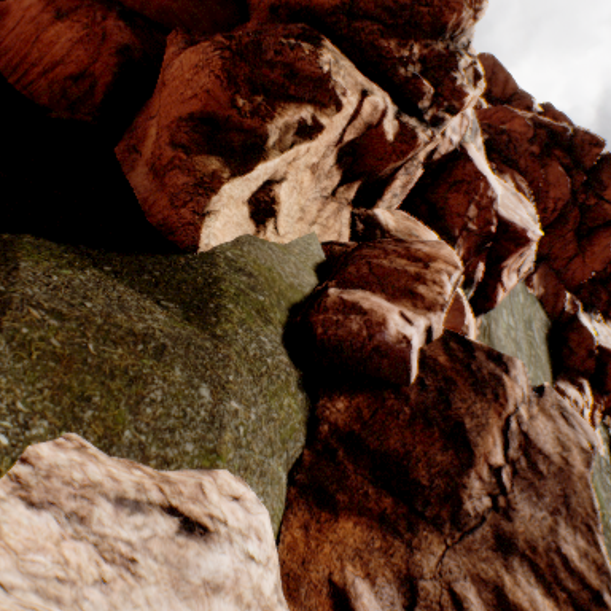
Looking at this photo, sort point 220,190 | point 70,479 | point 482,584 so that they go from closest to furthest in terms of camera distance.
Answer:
point 70,479 → point 482,584 → point 220,190

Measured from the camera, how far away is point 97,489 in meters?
3.19

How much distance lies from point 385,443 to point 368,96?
530 cm

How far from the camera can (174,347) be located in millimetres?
4323

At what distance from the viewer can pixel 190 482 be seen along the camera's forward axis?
359cm

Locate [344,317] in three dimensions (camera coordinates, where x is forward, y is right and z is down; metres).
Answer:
(5.72, 0.41, 0.09)

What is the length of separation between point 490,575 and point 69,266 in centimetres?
466

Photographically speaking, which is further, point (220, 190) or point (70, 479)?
point (220, 190)

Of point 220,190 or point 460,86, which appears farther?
point 460,86

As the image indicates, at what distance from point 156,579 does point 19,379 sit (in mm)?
1535

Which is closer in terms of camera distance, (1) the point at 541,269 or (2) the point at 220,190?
(2) the point at 220,190

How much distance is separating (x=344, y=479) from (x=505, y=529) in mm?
1654

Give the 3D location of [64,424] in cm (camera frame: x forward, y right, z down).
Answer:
(344, -162, 77)

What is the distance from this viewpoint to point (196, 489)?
3593mm

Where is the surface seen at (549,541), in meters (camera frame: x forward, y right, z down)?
(5.33, 2.28, 2.17)

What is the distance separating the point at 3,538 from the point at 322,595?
231 cm

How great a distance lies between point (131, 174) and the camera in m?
7.17

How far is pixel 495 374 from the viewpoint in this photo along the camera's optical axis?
20.7 feet

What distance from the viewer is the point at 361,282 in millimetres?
7181

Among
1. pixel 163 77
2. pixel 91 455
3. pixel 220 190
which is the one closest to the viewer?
pixel 91 455

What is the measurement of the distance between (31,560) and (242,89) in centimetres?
562

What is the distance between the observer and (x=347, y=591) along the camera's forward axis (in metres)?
4.13

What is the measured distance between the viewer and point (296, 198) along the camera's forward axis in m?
7.71
